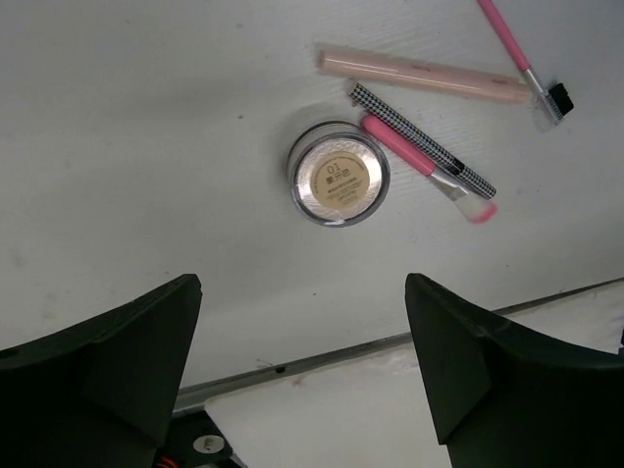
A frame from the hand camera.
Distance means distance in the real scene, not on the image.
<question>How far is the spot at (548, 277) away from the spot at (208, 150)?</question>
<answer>29.8 cm</answer>
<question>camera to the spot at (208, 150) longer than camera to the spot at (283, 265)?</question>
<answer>No</answer>
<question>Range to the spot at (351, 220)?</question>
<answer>24.8 cm</answer>
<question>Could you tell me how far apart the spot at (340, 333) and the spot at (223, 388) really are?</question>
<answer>12.2 cm</answer>
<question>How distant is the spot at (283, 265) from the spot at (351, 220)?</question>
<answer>7.2 cm</answer>
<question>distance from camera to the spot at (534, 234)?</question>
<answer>30.4 cm</answer>
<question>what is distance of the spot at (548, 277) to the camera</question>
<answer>32.8 cm</answer>
